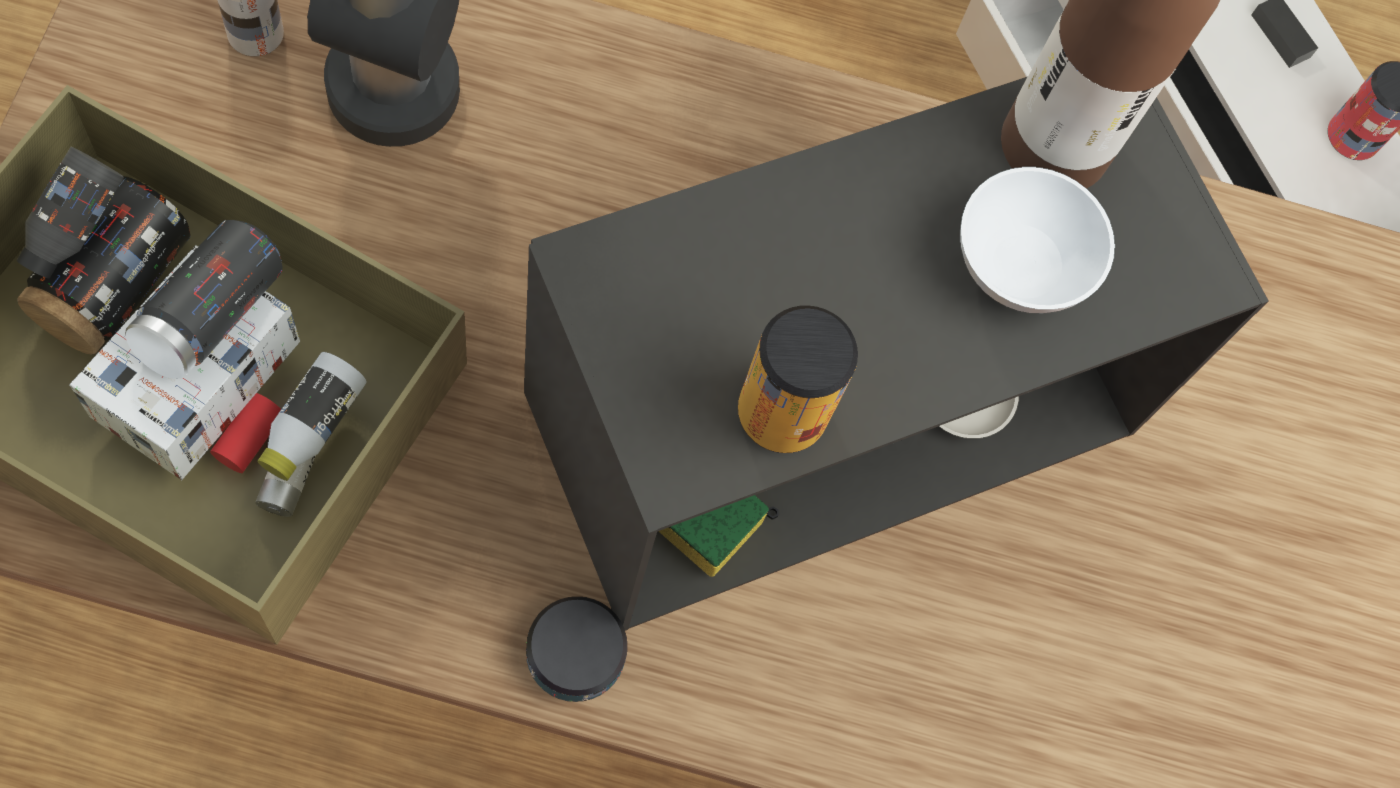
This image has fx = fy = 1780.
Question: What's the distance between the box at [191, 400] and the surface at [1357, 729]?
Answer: roughly 1.05 m

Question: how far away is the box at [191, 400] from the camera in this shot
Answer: roughly 1.46 m

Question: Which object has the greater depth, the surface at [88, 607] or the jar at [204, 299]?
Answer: the surface at [88, 607]

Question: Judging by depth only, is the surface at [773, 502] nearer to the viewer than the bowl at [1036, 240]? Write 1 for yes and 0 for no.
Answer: 0

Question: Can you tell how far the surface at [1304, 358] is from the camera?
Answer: roughly 1.70 m

